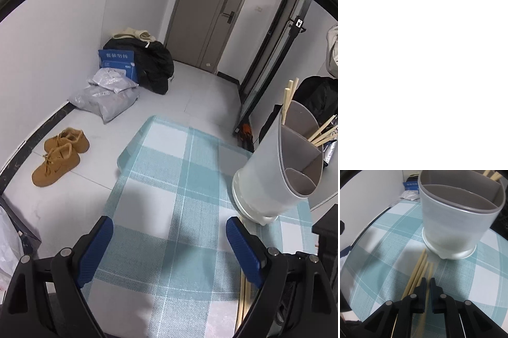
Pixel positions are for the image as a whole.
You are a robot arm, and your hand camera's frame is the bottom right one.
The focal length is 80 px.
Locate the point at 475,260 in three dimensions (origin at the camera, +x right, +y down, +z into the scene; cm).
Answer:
(10.2, 1.2, 13.6)

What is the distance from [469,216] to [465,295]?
118mm

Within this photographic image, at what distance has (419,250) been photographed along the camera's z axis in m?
0.151

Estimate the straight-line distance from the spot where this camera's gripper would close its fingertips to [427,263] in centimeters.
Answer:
3.2

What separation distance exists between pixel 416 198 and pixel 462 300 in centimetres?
110.8

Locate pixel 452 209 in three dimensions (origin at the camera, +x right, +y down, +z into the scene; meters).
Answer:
(0.023, -0.039, 0.057)

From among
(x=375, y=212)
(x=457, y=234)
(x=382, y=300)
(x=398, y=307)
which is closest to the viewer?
(x=398, y=307)

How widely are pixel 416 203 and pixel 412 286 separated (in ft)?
0.860

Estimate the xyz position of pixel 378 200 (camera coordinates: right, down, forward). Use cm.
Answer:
(-56.1, -66.4, 69.0)

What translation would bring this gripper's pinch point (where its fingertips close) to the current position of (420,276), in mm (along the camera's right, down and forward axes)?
(-14, -9, -1)

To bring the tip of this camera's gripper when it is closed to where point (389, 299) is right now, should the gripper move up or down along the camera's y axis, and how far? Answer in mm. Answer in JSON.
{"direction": "down", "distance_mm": 29}

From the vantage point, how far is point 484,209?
0.046 metres

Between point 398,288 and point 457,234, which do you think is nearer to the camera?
point 457,234

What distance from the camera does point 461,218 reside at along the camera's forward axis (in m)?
0.061

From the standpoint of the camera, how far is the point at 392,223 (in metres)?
0.193

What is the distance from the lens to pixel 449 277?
0.124m

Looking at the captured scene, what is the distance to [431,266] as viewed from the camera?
134 millimetres

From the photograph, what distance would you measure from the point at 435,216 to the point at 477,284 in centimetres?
13.2

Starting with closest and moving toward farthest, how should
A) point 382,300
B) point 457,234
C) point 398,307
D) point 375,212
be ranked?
point 398,307
point 457,234
point 382,300
point 375,212

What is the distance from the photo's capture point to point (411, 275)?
0.126 meters

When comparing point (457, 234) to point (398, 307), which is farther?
point (457, 234)

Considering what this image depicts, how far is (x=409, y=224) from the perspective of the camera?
0.187 metres

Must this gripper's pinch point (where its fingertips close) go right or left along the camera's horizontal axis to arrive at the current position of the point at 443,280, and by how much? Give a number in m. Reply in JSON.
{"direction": "right", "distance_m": 0.023}

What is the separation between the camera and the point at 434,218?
7.9 centimetres

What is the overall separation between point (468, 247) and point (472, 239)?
0.023m

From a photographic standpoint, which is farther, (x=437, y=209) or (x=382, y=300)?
(x=382, y=300)

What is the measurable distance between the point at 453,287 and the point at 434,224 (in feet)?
0.323
